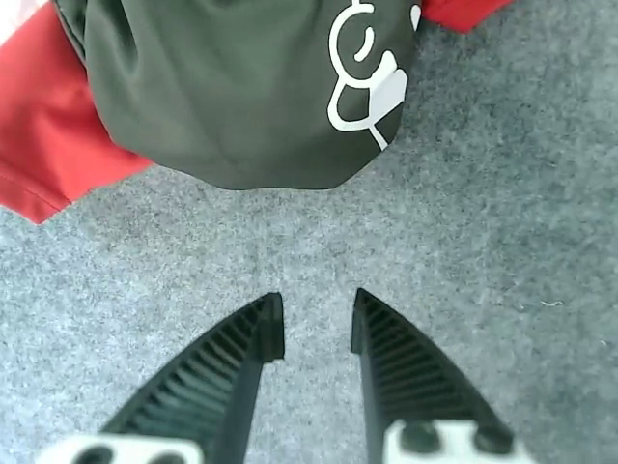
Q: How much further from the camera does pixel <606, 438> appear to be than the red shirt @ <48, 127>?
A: about 5.0 centimetres
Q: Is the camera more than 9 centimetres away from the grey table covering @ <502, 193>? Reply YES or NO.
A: YES
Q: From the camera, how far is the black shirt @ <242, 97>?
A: about 15.7 centimetres
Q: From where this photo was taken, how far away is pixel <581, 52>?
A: about 19.9 centimetres
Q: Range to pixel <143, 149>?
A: about 17.6 centimetres
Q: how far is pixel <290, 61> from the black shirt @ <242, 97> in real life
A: about 2.1 centimetres
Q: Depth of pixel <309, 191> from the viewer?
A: about 21.7 centimetres
